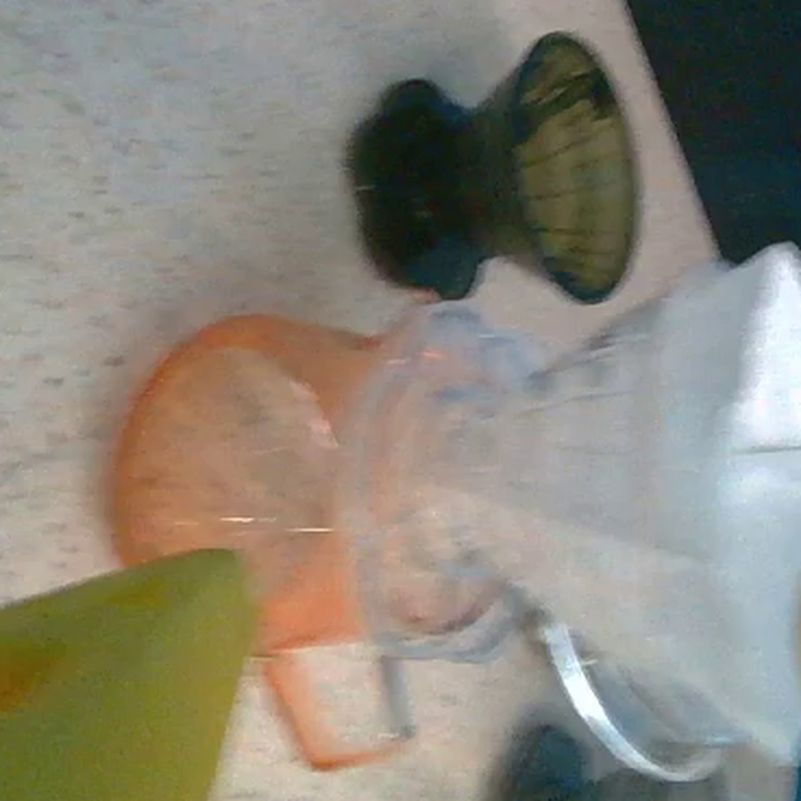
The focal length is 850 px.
Ignoring sideways offset, the white paper coffee filter located at (730, 442) is ahead of the fingertips along the gripper's pointing direction by 2.1 inches.
For alignment with the white paper coffee filter located at (730, 442), the direction of travel is right.
Measured left/right from the fingertips, the dark dripper located at (512, 170) sits 0.2 inches to the left.
In camera coordinates, the dark dripper located at (512, 170) has a depth of 11.8 inches.
